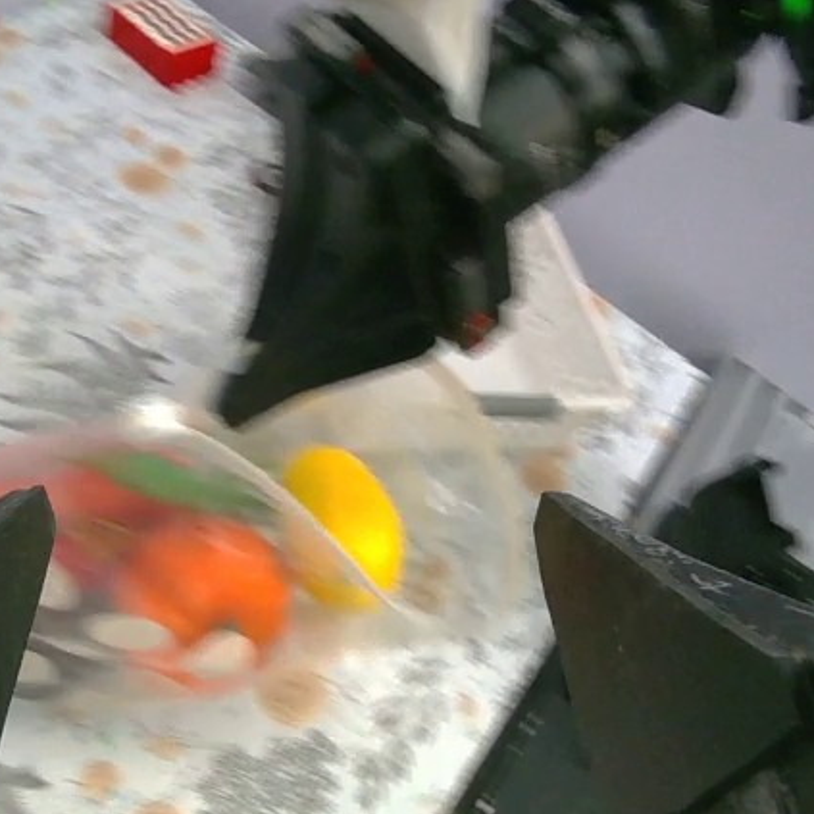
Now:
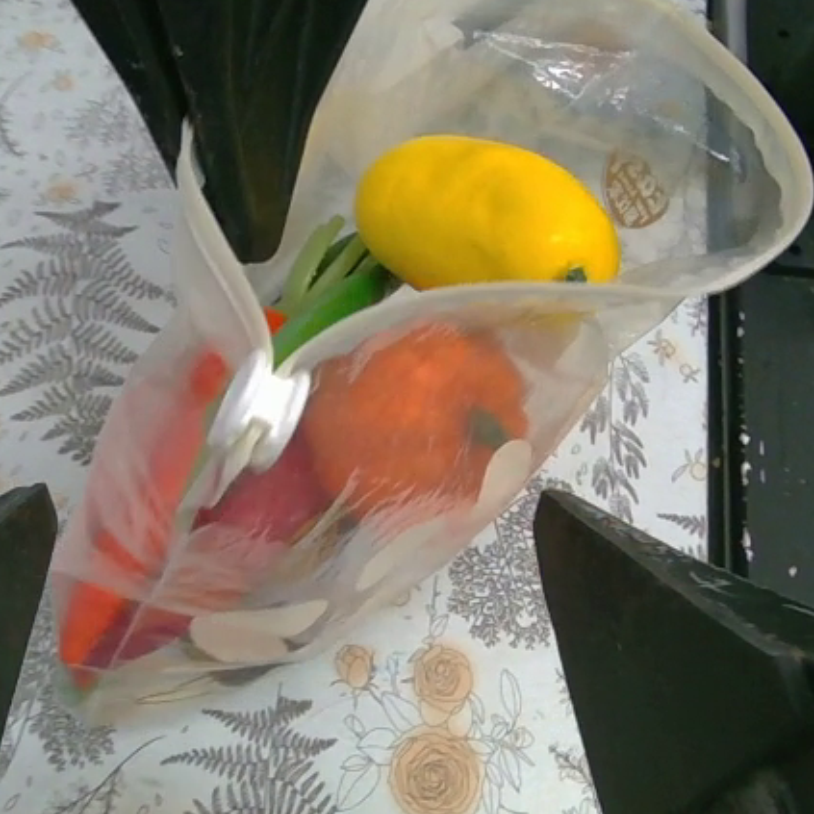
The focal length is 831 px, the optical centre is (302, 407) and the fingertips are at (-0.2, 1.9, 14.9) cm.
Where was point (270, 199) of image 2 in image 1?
[259, 407]
